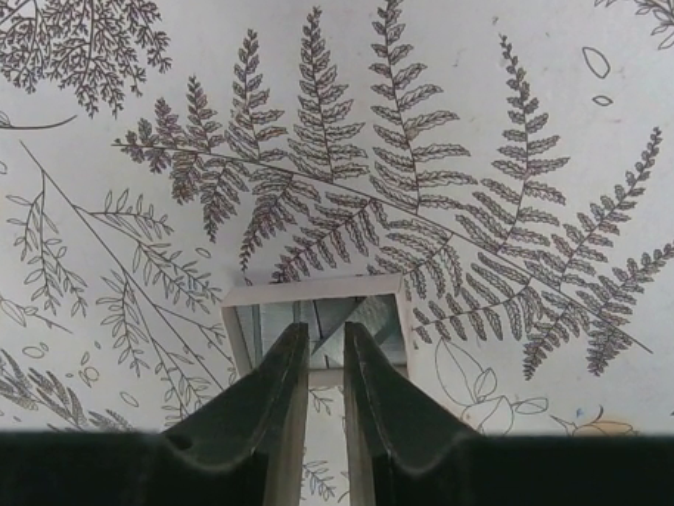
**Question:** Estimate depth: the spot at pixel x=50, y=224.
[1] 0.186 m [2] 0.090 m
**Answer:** 1

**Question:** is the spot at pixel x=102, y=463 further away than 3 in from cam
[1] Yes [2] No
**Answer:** 2

